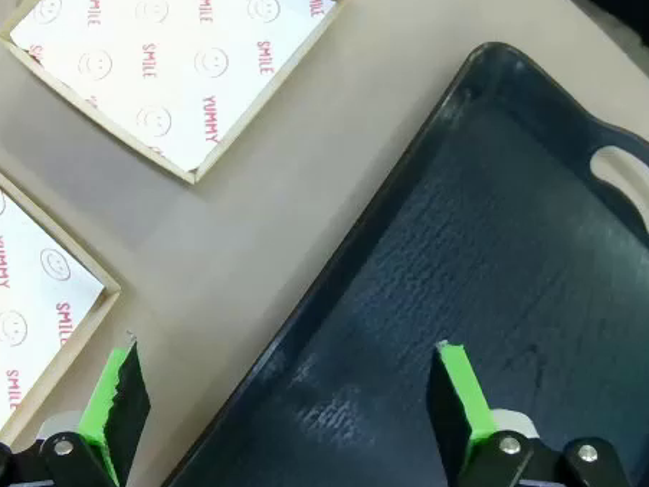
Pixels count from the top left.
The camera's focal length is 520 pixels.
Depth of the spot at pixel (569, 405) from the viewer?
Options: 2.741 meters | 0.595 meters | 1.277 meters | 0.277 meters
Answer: 0.277 meters
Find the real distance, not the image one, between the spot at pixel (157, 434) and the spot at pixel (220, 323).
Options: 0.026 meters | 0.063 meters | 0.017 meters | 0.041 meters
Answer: 0.063 meters
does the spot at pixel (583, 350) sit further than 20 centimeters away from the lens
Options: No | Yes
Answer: Yes
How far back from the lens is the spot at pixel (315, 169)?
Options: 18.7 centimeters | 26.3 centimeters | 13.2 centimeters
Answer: 26.3 centimeters
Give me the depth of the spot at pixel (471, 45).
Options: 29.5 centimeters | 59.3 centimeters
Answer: 29.5 centimeters
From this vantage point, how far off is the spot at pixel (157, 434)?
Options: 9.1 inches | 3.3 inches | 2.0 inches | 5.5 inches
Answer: 9.1 inches
